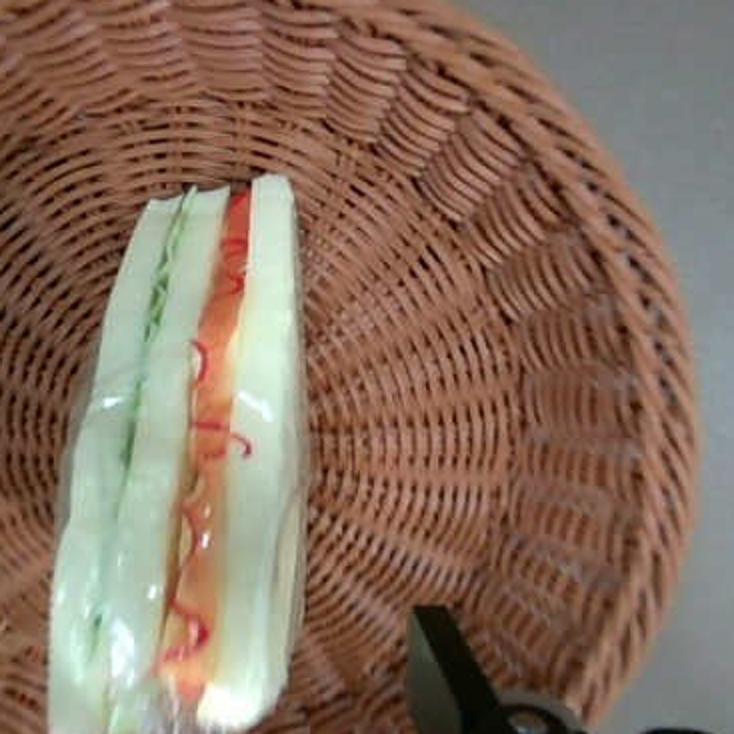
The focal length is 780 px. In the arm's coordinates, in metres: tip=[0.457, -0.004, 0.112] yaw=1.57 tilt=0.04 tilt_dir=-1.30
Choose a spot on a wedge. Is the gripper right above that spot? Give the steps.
Wedge: at (181, 479)
Where the gripper would land: (228, 604)
Offset right in the picture ~ -0.012 m
Offset up in the picture ~ 0.024 m
Picture right, in the arm's axes = (cos(yaw), sin(yaw)) = (cos(1.57), sin(1.57)) = (0.001, 1.000)
Picture up, in the arm's axes = (-sin(yaw), cos(yaw)) = (-1.000, 0.001)
Move = offset right * picture right + offset up * picture up = -0.012 * (0.001, 1.000) + 0.024 * (-1.000, 0.001) = (-0.024, -0.012) m
New position = tip + move = (0.457, -0.004) + (-0.024, -0.012) = (0.433, -0.016) m
Distance to move = sqrt((-0.024)**2 + (-0.012)**2) = 0.027 m
Lined up (within 0.02 m)? 0.027 >= 0.02, so no
